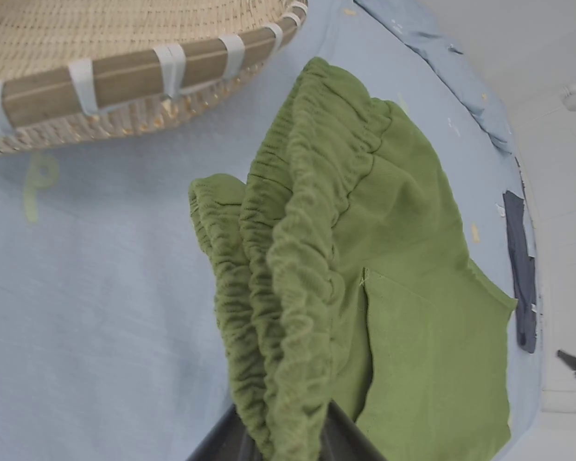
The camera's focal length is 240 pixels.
The range from the camera to point <129, 424> is 83 mm.
The range from the camera to point <147, 348> is 101 mm.
The range from the camera to point <91, 315> is 93 mm.
The range from the camera to point <175, 217> is 128 mm.
The range from the camera to point <165, 211> is 126 mm.
The range from the camera to point <482, 267> is 322 mm.
